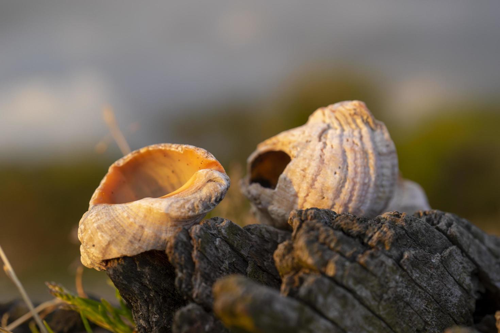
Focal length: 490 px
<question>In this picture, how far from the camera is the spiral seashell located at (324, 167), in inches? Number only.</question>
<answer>7.5</answer>
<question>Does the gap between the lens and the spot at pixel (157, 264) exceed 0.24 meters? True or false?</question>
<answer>false</answer>
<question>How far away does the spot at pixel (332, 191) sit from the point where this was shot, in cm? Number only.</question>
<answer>18.9</answer>
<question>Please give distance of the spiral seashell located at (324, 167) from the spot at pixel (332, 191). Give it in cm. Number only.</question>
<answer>1.0</answer>
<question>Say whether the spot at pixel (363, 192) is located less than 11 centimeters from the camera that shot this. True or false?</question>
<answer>false</answer>
